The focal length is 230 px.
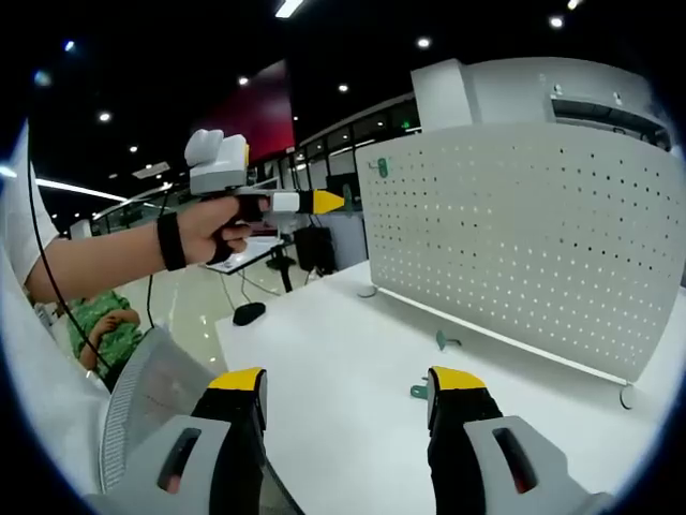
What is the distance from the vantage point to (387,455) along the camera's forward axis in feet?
0.65

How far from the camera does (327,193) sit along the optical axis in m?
0.26

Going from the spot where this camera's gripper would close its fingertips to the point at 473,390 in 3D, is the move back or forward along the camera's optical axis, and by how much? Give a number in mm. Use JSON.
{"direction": "back", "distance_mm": 58}

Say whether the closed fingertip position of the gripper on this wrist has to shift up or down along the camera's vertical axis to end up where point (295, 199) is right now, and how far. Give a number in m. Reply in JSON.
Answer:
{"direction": "up", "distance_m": 0.127}

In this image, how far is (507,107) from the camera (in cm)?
159.3

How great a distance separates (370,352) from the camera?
15.39 inches

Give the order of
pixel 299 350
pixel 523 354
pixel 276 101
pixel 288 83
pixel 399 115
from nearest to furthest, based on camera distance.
pixel 523 354 < pixel 299 350 < pixel 288 83 < pixel 276 101 < pixel 399 115

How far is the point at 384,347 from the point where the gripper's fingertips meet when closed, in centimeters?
29.4

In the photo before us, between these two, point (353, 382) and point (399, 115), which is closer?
point (353, 382)

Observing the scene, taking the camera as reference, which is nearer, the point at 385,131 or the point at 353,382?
the point at 353,382

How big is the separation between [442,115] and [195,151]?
111.56 inches

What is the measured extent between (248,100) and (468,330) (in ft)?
3.08

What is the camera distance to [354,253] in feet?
8.56

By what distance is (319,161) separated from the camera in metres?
5.25

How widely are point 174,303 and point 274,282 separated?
5.420ft

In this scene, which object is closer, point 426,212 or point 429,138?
point 429,138

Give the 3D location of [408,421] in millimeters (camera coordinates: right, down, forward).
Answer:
(83, 208, 243)

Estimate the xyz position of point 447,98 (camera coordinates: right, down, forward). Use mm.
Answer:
(1173, -1948, 1914)

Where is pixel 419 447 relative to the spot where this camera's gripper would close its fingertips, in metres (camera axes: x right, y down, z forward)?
(0.077, 0.167, 0.071)

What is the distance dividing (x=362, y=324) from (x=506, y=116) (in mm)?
2795

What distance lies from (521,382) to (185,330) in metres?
2.67

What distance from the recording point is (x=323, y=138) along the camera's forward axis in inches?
194.50

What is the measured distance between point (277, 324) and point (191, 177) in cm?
40.3

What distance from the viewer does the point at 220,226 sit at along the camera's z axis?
0.21 m

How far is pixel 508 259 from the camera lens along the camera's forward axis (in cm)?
29.9

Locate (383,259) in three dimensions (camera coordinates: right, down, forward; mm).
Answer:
(91, -15, 560)

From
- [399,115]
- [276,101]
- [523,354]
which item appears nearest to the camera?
[523,354]
